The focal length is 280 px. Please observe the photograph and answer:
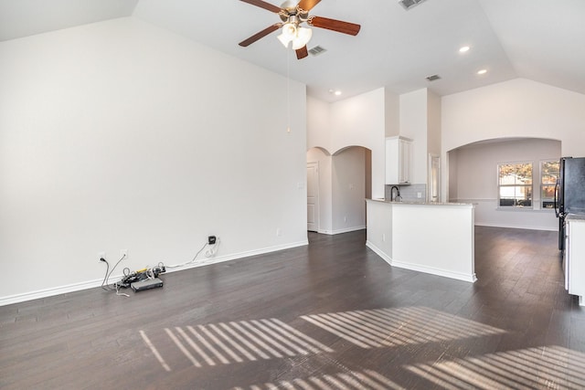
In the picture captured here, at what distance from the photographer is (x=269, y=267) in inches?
167

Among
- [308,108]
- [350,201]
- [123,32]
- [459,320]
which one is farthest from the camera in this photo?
[350,201]

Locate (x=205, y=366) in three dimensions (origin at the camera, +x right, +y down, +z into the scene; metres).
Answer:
(-0.59, 1.16, 1.87)

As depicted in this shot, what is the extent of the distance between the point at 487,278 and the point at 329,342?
270cm

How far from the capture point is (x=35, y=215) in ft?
10.1

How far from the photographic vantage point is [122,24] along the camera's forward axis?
3605 mm

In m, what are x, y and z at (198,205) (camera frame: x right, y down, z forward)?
(-1.46, 0.17, 4.32)

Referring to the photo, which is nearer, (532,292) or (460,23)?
(532,292)

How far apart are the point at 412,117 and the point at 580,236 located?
14.3ft

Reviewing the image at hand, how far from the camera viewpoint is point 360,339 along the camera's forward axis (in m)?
2.17

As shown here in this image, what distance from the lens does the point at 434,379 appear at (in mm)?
1717

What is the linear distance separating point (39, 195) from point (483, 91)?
8.21 meters

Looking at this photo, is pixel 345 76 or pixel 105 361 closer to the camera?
pixel 105 361

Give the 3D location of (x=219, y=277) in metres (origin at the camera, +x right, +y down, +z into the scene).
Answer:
(-1.00, 1.13, 3.80)

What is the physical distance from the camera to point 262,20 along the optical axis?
12.1ft

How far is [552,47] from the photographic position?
3.92 meters

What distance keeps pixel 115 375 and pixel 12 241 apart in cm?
231

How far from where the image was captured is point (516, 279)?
3.51m

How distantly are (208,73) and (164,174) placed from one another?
1.80m

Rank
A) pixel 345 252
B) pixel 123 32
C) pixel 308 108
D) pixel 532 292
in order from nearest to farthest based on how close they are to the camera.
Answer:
1. pixel 532 292
2. pixel 123 32
3. pixel 345 252
4. pixel 308 108

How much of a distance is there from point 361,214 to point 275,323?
244 inches

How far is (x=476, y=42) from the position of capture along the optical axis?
4.33 meters

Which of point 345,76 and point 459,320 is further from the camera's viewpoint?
point 345,76
